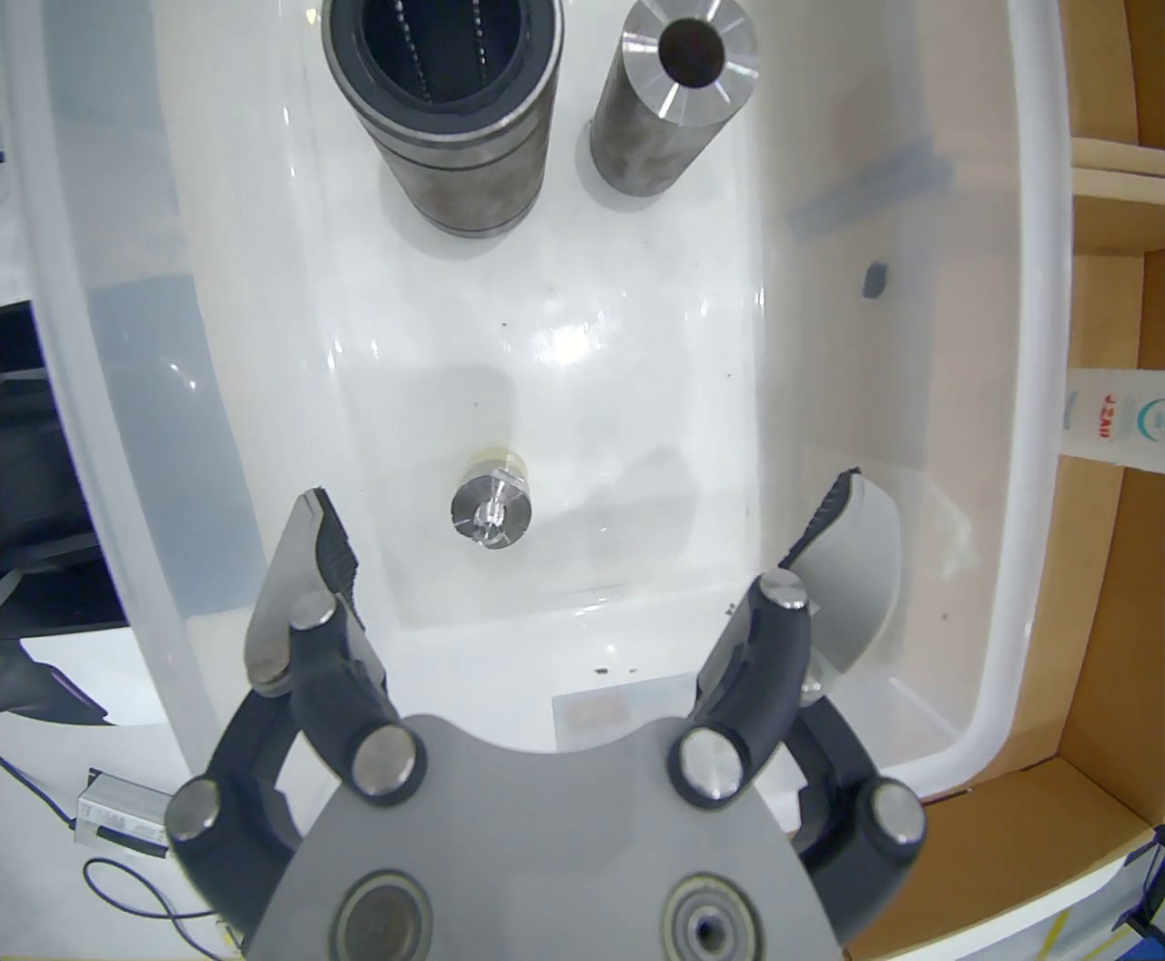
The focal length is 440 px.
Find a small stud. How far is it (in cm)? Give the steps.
Location: (488, 511)
Endpoints: (450, 510), (529, 496)
Size in pixels = sqrt((529 - 450)**2 + (510 - 496)**2) = 80 px
Actual size ~ 2.4 cm
Depth = focal length * actual size / size in pixels = 440 * 2.4 / 80 = 13.2 cm
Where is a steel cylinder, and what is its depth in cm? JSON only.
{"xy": [671, 98], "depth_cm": 10.9}
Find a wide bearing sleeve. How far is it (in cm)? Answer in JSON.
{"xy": [445, 107], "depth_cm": 9.0}
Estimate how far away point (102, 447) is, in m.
0.073
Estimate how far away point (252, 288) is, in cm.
15.5
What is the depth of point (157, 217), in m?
0.144
